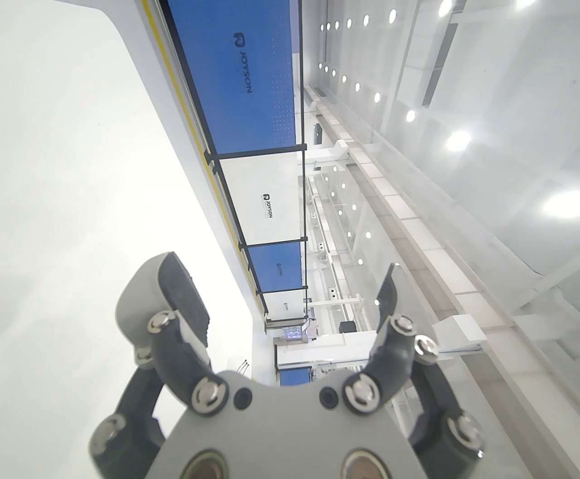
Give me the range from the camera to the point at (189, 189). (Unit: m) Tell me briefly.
About 0.47 metres from the camera.
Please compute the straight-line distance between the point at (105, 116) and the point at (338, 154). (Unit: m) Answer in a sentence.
The distance is about 6.04 metres.
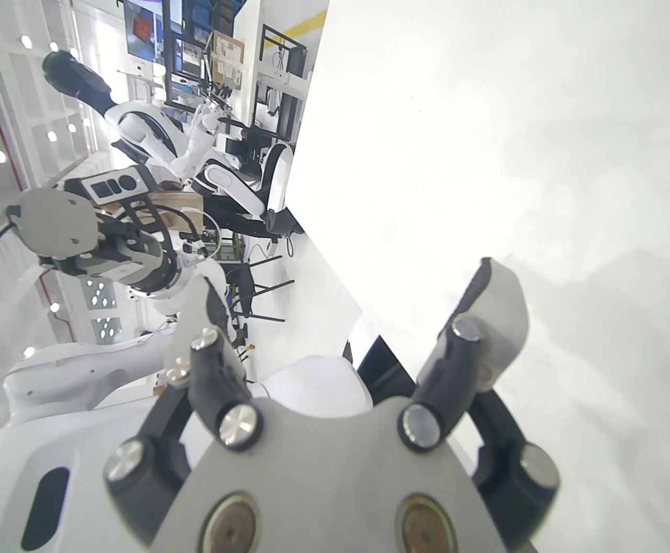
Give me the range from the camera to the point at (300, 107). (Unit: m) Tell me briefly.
About 1.88 metres from the camera.
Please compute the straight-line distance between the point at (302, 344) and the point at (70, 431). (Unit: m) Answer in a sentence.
The distance is about 1.97 metres.
